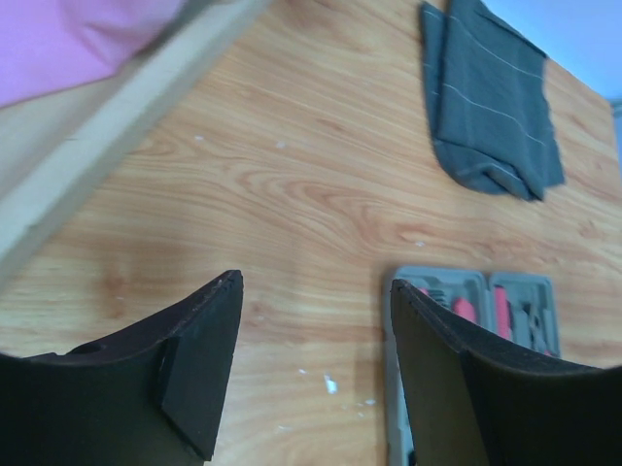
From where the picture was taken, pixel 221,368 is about 11.7 cm away.
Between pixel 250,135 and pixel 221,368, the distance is 21.0 cm.
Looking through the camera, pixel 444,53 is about 42.7 cm away.
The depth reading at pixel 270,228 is 28.5 cm.
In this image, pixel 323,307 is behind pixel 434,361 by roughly 20.8 cm.
